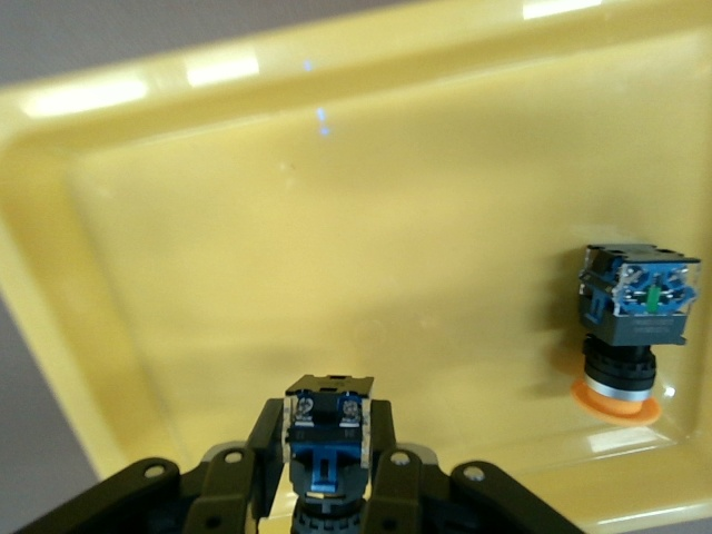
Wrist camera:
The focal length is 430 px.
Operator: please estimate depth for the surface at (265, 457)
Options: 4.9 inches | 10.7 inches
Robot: 4.9 inches
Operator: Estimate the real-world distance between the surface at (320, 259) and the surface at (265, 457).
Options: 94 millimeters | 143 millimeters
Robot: 94 millimeters
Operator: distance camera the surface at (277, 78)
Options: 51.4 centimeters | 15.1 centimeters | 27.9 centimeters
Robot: 15.1 centimeters
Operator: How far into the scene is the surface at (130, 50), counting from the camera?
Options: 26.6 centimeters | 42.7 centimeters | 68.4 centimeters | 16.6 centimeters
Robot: 16.6 centimeters
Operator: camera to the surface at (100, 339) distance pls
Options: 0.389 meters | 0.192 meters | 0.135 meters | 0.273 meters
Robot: 0.192 meters
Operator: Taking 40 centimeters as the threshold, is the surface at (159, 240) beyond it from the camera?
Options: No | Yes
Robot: No
